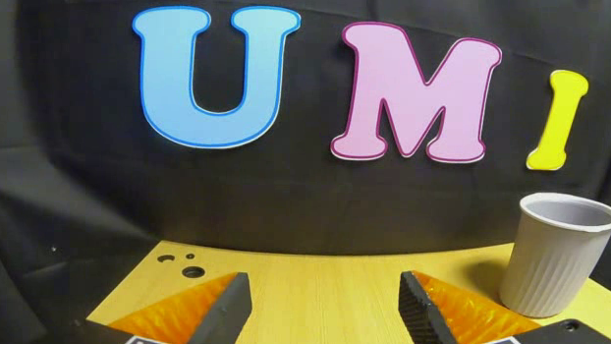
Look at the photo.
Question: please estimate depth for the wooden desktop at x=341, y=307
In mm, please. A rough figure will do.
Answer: 548 millimetres

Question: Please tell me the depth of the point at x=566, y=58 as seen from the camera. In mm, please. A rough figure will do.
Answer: 488 millimetres

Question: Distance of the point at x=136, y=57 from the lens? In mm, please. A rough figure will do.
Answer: 511 millimetres

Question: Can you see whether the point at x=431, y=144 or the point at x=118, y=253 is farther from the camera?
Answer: the point at x=118, y=253

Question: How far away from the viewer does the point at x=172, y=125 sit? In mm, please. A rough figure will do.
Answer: 566 millimetres

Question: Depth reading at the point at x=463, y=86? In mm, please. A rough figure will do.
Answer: 550 millimetres

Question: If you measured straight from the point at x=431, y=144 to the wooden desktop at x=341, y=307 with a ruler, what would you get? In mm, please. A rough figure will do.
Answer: 404 millimetres

